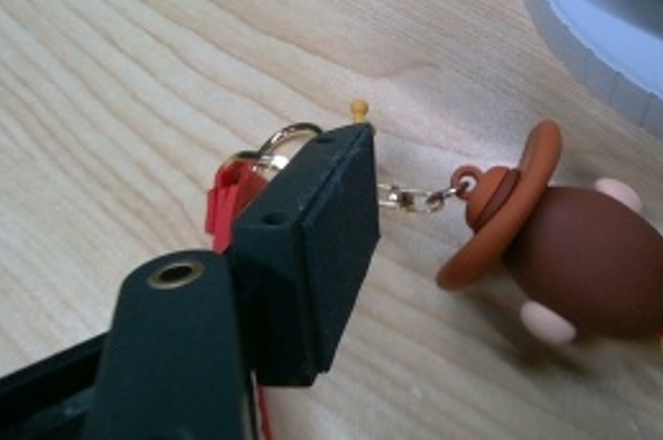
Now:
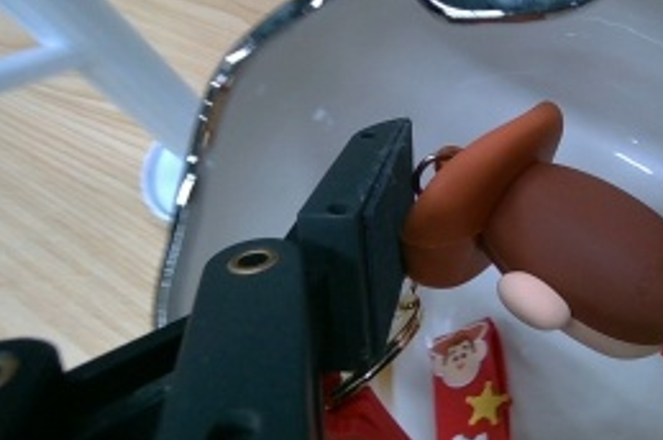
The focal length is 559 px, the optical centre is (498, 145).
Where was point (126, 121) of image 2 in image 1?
out of view
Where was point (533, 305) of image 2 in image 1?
moved
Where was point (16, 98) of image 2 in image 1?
out of view
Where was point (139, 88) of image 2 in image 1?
out of view
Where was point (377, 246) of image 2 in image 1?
on the gripper
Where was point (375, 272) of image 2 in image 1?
on the gripper
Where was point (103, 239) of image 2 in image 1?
out of view
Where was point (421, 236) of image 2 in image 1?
on the gripper
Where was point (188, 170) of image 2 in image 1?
out of view
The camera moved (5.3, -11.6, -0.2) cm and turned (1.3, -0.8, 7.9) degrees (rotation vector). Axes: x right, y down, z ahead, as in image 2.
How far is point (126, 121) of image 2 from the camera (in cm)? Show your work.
Match in image 1: out of view, so can't triangulate
Estimated depth ≈ 24.2 cm
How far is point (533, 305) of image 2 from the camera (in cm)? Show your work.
Match in image 1: it moved, so can't triangulate
Estimated depth ≈ 7.6 cm
